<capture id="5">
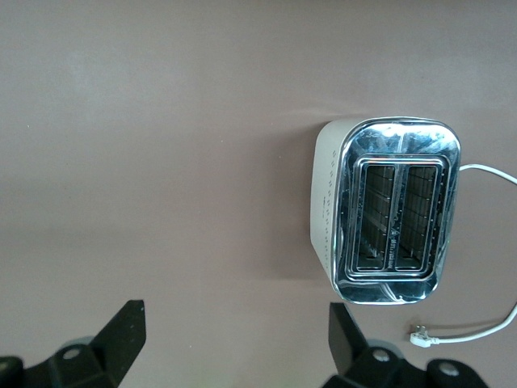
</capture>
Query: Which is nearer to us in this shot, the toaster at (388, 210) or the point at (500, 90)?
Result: toaster at (388, 210)
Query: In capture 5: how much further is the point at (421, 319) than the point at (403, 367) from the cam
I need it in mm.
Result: 535
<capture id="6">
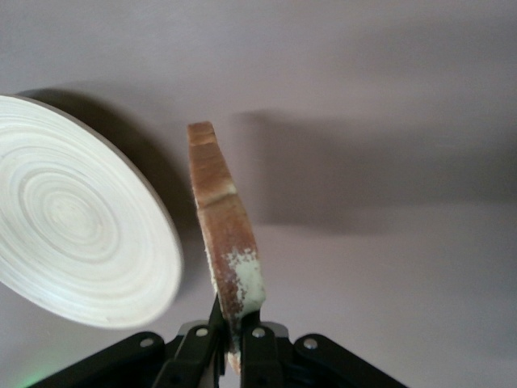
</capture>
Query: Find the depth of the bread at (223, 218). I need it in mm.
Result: 117
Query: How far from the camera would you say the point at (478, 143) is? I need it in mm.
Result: 248
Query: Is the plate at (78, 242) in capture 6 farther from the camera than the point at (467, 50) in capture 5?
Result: No
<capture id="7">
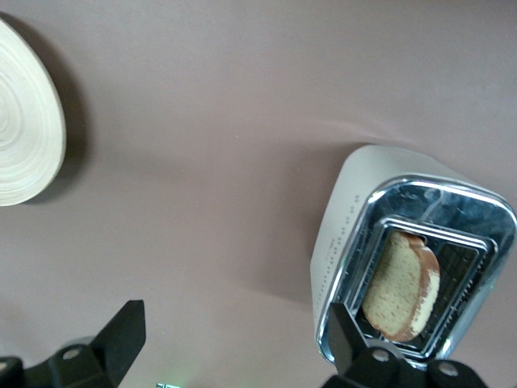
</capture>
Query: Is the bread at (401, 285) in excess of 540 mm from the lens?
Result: No
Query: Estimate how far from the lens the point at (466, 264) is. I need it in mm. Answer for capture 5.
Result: 610
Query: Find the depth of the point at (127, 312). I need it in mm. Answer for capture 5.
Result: 134
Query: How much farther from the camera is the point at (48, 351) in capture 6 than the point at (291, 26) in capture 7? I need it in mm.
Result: 152
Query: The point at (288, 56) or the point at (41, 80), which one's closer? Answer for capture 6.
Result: point at (288, 56)
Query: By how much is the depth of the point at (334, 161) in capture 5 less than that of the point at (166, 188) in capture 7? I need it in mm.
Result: 113
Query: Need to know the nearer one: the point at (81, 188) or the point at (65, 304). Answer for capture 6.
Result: point at (81, 188)
